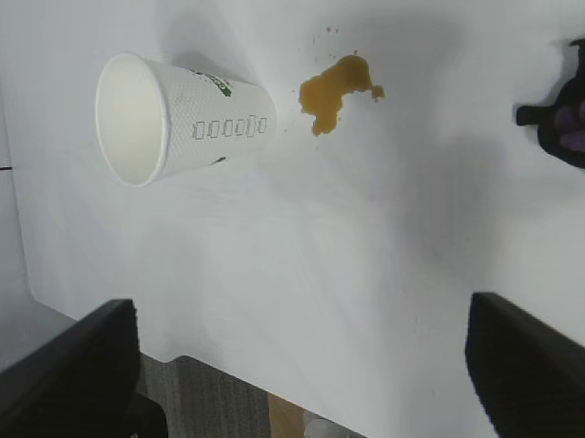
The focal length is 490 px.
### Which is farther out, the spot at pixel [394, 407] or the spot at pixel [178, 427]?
the spot at pixel [178, 427]

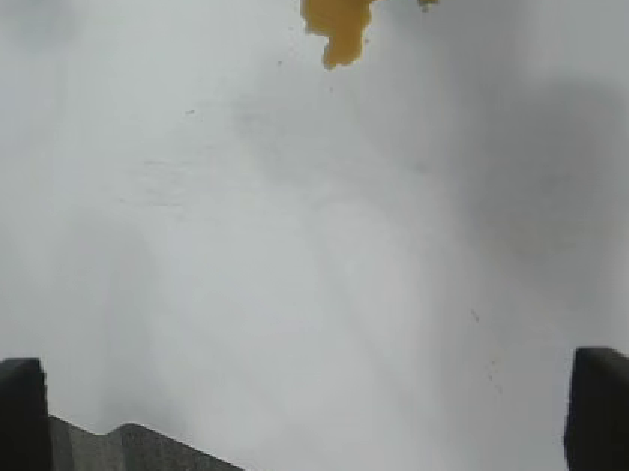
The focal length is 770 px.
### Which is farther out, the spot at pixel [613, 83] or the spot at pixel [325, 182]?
the spot at pixel [325, 182]

